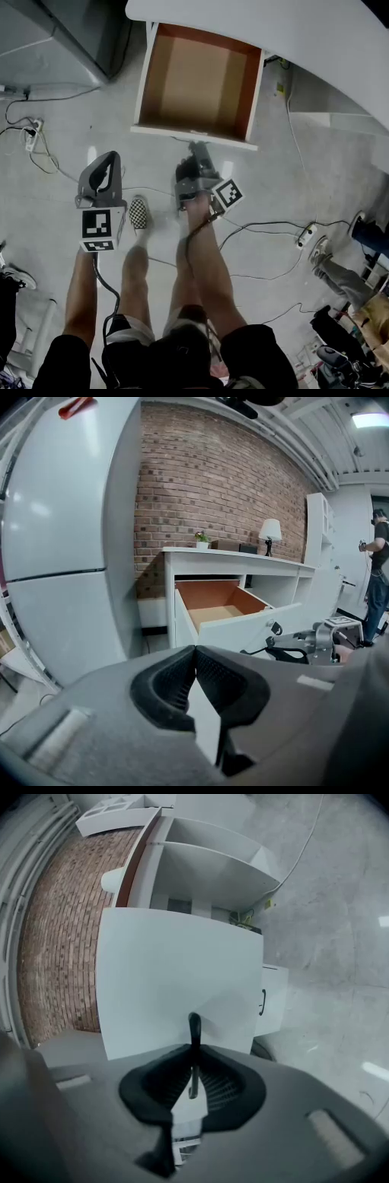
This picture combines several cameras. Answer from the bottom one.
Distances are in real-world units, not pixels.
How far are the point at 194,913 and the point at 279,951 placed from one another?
631 mm

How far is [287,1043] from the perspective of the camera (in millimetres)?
458

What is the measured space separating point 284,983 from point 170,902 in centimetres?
98.2

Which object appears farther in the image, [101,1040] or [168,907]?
[168,907]

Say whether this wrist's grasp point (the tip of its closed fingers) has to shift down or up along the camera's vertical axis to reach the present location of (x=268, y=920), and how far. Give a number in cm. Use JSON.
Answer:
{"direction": "up", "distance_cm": 48.1}

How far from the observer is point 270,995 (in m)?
0.472

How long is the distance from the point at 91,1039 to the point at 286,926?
142.5 centimetres

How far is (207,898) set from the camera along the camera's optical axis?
72.0cm

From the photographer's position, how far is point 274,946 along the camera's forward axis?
0.570 meters

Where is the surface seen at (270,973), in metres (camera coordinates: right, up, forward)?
(0.339, 0.066, 0.458)

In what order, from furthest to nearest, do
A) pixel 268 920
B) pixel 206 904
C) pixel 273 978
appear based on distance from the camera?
pixel 206 904
pixel 268 920
pixel 273 978

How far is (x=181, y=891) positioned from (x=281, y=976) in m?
0.811

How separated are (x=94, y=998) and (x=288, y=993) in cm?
131.3

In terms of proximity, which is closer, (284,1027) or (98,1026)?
(284,1027)

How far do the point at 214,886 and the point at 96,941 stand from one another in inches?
37.47

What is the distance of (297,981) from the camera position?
437 mm

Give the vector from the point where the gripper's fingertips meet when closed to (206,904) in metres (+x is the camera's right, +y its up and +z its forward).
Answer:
(0.096, 0.702, 0.671)

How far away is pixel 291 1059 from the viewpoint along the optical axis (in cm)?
41.8

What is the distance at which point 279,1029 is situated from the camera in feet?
1.697

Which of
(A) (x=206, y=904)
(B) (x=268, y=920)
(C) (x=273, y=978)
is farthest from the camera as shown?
(A) (x=206, y=904)

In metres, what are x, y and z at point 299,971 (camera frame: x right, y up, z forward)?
(0.488, 0.081, 0.429)

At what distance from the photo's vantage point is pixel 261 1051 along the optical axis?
0.624m

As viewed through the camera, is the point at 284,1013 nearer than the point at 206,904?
Yes

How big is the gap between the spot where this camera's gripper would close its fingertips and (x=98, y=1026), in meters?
1.091

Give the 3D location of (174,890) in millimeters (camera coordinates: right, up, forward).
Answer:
(-137, 668, 642)

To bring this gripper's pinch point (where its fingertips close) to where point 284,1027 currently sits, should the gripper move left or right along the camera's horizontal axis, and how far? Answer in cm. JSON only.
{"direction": "right", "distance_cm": 47.1}

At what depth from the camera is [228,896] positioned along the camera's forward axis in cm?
66.1
